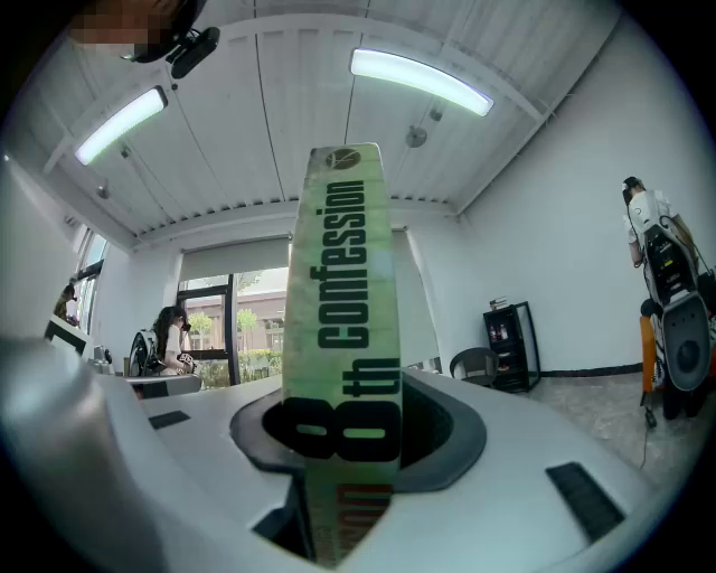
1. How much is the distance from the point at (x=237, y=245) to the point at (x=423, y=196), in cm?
286 centimetres
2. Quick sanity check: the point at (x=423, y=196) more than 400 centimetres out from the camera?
No
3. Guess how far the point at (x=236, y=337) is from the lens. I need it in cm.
182 centimetres
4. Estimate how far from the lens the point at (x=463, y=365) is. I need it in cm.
173 centimetres
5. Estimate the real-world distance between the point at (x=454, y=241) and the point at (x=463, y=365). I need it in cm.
184 centimetres
